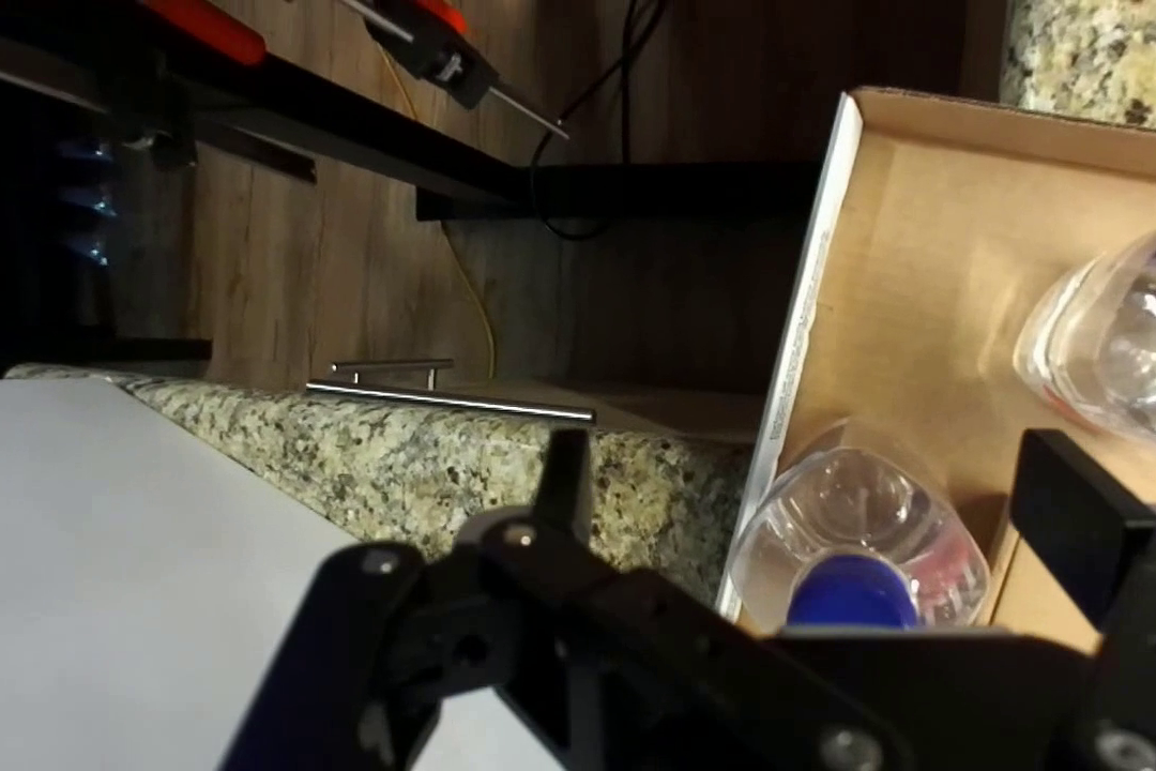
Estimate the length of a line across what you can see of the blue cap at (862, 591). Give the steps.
True size ≈ 2.7 cm
Endpoints: (795, 590), (911, 592)
Size in the image = sqrt((911 - 795)^2 + (592 - 590)^2) = 116 px
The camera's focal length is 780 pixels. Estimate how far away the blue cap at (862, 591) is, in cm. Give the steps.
Depth = focal length * true size / size in the image = 780 * 2.7 / 116 = 18.2 cm
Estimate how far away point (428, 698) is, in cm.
11.2
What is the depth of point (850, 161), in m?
0.338
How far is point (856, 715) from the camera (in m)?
0.073
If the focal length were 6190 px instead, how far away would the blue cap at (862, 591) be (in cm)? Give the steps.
Depth = focal length * true size / size in the image = 6190 * 2.7 / 116 = 144.1 cm
